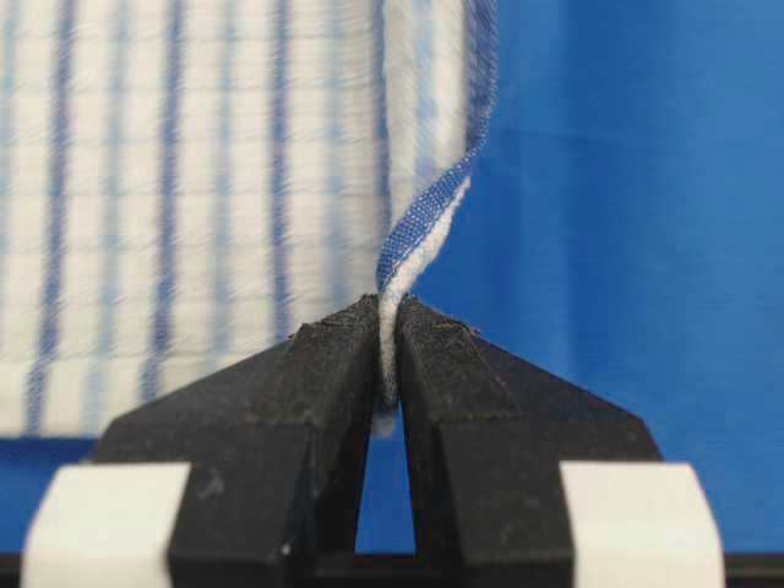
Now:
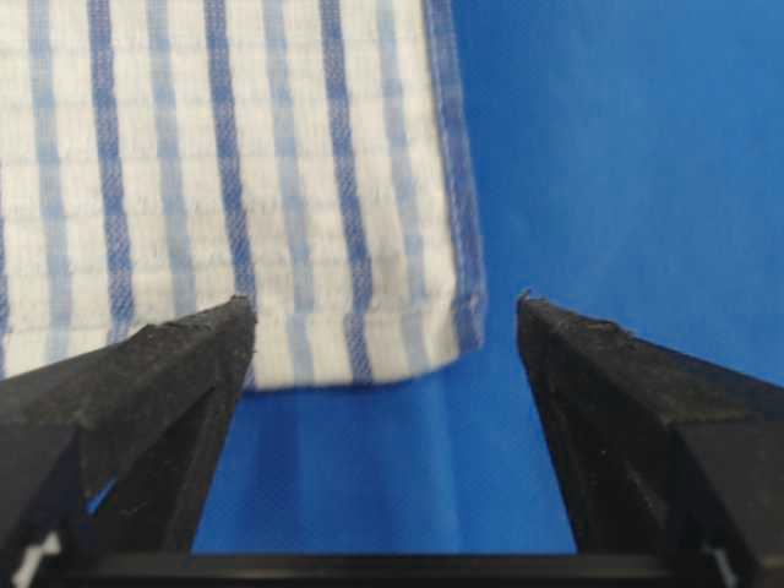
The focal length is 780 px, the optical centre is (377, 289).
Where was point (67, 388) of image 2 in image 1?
on the gripper
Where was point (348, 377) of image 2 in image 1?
hidden
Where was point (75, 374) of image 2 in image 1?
on the gripper
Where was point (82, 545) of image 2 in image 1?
on the gripper
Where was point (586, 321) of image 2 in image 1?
on the gripper
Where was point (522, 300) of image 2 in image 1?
moved
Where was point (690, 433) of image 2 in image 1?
on the gripper
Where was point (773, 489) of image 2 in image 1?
on the gripper
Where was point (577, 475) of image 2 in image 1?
on the gripper
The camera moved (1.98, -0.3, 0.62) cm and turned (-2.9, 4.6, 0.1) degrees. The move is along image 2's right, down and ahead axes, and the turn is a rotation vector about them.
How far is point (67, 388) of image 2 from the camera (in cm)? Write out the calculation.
In image 1: it moves with the camera, so can't triangulate
Estimated depth ≈ 10.6 cm
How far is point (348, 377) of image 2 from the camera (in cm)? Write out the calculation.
In image 1: hidden, so can't triangulate
Estimated depth ≈ 18.9 cm
